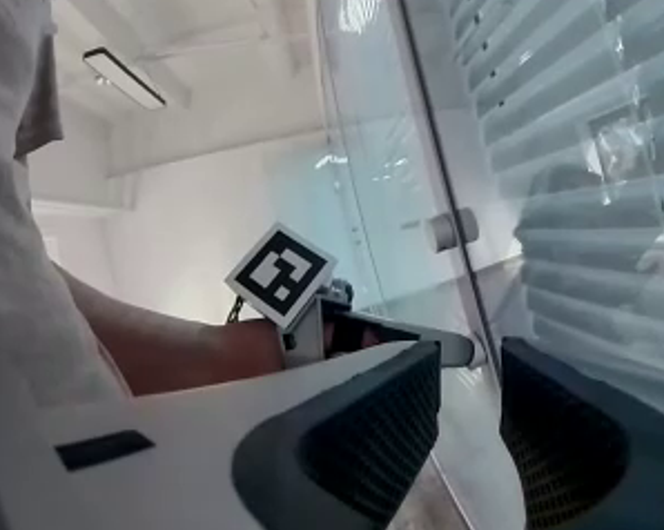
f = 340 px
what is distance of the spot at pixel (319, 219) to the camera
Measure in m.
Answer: approximately 4.473 m
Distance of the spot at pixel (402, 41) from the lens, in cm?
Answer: approximately 24.3 cm
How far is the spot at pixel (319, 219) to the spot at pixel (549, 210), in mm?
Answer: approximately 4347 mm
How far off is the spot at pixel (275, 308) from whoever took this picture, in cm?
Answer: approximately 26.8 cm
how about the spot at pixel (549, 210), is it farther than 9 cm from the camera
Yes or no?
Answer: yes
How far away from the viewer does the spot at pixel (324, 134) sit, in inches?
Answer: approximately 175.6 in
